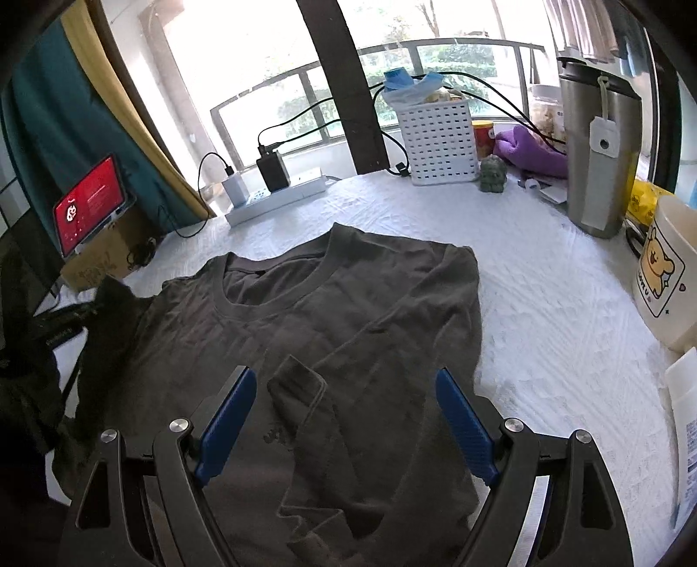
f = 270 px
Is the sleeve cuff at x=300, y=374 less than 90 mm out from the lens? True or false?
False.
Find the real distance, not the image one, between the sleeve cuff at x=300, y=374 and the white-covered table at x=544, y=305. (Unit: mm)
182
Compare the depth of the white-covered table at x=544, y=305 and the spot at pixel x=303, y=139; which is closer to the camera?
white-covered table at x=544, y=305
